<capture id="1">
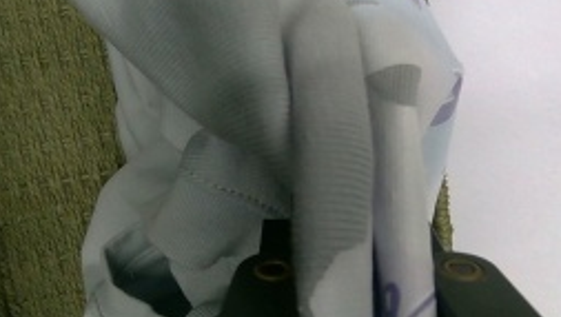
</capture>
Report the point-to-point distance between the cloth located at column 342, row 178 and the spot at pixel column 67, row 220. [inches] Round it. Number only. 11
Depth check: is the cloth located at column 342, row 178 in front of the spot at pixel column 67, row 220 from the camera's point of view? Yes.
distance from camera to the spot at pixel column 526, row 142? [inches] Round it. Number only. 13
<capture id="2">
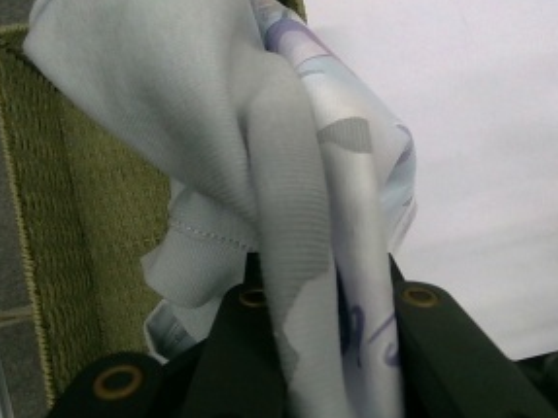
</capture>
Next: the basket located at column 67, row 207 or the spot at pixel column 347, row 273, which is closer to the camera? spot at pixel column 347, row 273
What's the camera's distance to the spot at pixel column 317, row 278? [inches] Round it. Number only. 3
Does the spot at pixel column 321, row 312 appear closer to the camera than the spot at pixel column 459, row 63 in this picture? Yes.
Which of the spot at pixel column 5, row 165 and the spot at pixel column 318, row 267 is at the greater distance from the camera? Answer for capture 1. spot at pixel column 5, row 165
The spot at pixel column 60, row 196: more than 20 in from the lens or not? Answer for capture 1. No.
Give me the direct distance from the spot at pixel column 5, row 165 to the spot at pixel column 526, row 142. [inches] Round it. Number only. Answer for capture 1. 13
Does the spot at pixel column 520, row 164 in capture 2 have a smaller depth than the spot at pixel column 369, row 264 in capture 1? No.
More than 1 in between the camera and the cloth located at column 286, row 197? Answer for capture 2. Yes.
